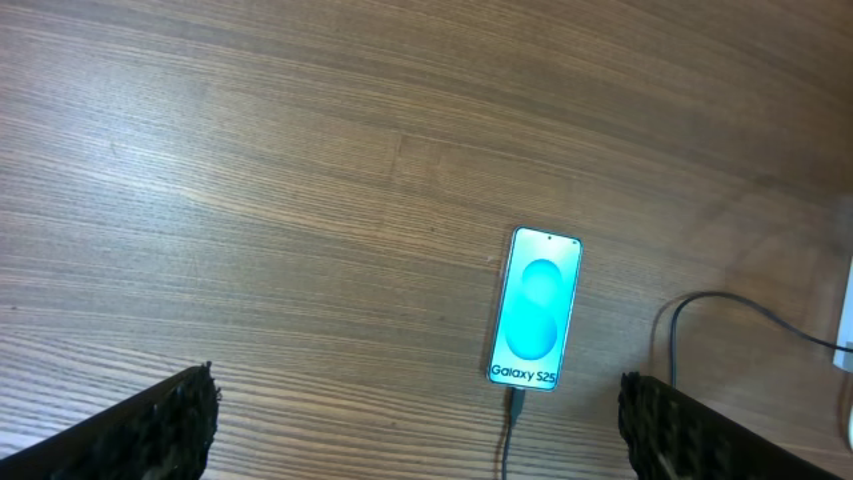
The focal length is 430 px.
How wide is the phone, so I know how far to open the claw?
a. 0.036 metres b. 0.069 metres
b
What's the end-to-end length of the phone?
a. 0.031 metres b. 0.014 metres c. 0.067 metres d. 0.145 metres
d
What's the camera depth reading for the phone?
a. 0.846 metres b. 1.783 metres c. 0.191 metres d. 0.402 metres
d
